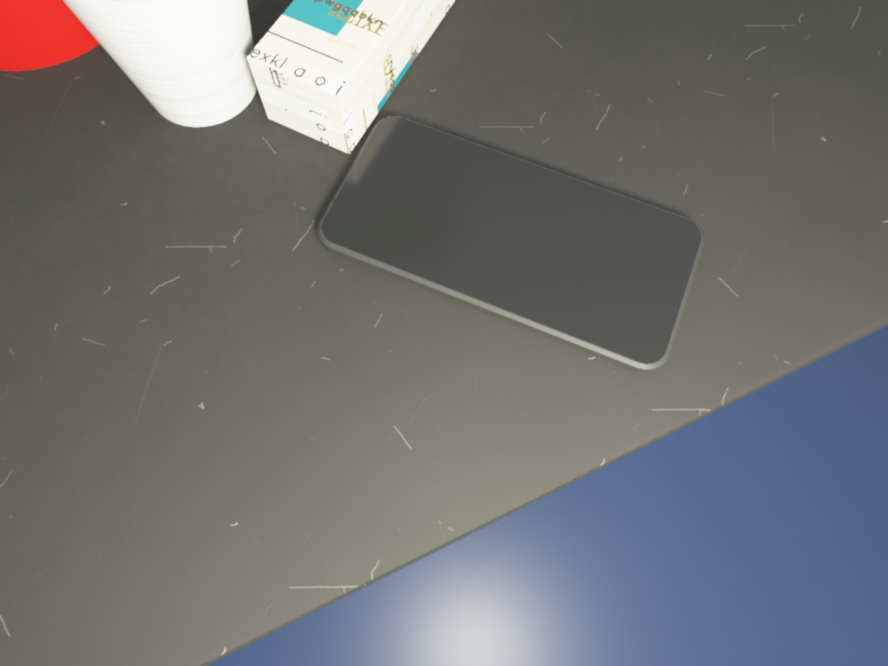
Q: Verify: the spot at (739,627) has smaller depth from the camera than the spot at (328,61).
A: nope
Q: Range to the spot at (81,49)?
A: About 12.9 inches from the camera.
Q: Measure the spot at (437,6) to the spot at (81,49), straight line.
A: My estimate is 7.2 inches.
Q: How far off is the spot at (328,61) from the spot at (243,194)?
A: Around 2.8 inches, point to point.
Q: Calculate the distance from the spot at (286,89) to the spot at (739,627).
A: 37.4 inches or so.
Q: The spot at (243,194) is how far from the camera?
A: The depth is 11.8 inches.
